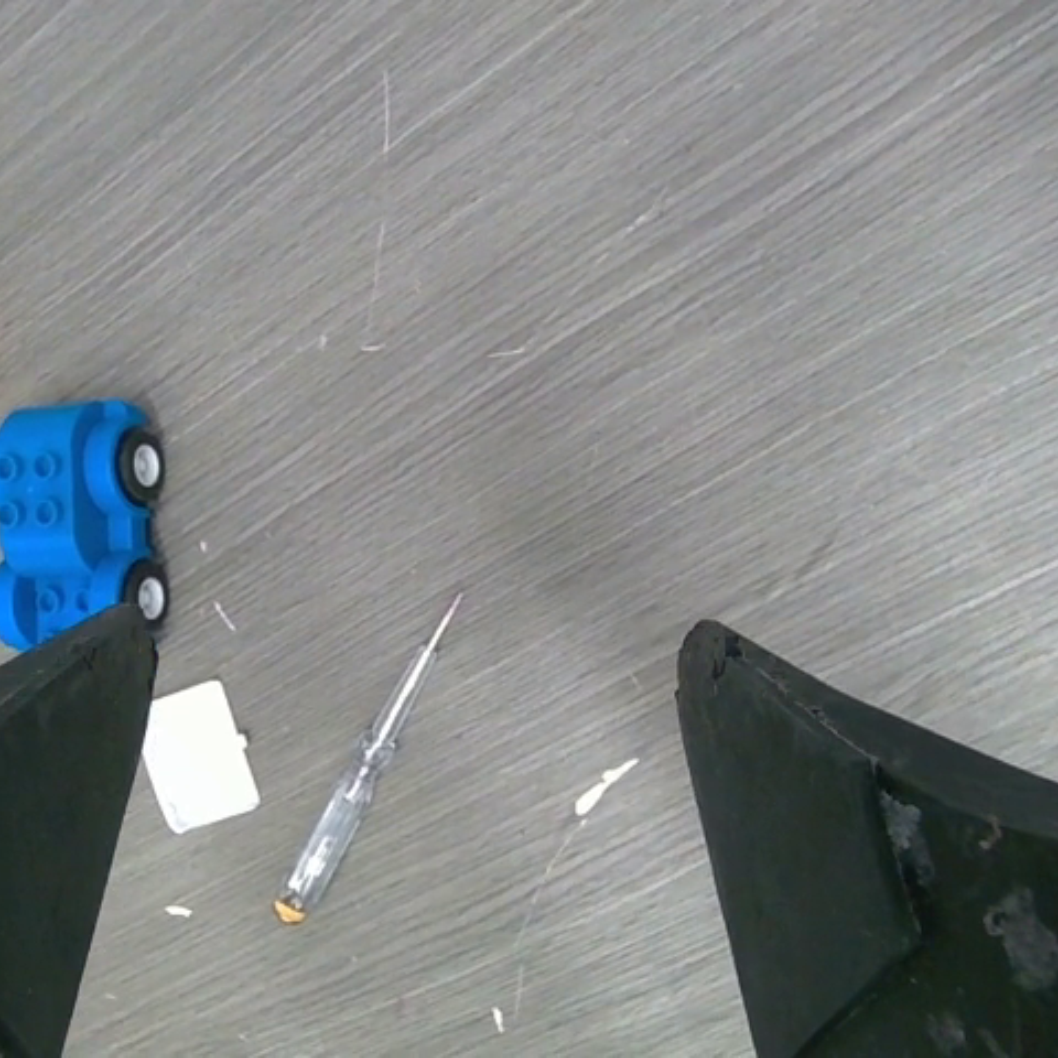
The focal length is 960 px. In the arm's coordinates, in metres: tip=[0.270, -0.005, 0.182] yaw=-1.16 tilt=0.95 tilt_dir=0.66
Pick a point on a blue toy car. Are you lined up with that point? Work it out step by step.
Blue toy car: pixel (76, 452)
Spot straight below the gripper: (585, 597)
Gap right in the picture ≈ -0.169 m
Gap up in the picture ≈ 0.048 m
Picture right, in the arm's axes = (cos(yaw), sin(yaw)) = (cos(-1.16), sin(-1.16)) = (0.399, -0.917)
Picture up, in the arm's axes = (-sin(yaw), cos(yaw)) = (0.917, 0.399)
Move = gap right × picture right + gap up × picture up = -0.169 × (0.399, -0.917) + 0.048 × (0.917, 0.399) = (-0.023, 0.174) m
Target = tip + move = (0.270, -0.005) + (-0.023, 0.174) = (0.247, 0.169) m
Length of the move = √((-0.023)² + 0.174²) = 0.176 m
Lined up (within 0.02 m)? 0.176 ≥ 0.02, so no
